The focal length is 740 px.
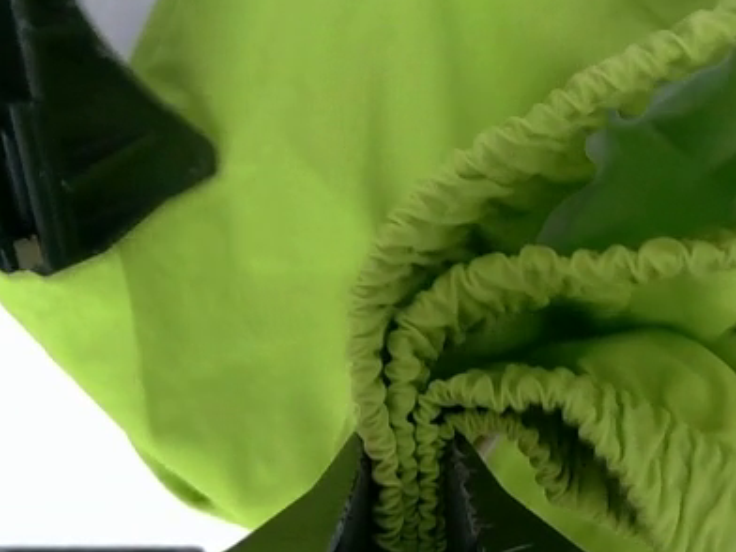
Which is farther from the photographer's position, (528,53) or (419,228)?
(528,53)

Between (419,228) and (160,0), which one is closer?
(419,228)

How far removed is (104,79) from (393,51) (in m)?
0.108

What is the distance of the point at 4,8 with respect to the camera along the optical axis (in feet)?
0.623

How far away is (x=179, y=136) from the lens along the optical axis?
26.6 centimetres

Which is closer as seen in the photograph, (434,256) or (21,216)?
(434,256)

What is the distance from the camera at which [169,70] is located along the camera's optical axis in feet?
0.973

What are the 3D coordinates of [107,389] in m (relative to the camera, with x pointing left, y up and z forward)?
(0.105, -0.045, 0.292)

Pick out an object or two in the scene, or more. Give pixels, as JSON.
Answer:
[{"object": "waistband", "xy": [594, 252]}]

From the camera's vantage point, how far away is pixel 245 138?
0.288m

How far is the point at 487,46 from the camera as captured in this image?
0.920 feet

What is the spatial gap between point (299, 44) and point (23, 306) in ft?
0.496

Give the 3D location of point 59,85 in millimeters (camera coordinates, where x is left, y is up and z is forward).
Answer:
(88, 55, 215)

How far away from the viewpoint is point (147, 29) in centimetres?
30.1

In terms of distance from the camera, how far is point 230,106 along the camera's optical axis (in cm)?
28.9

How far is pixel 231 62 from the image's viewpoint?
0.952ft

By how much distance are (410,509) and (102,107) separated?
6.55 inches
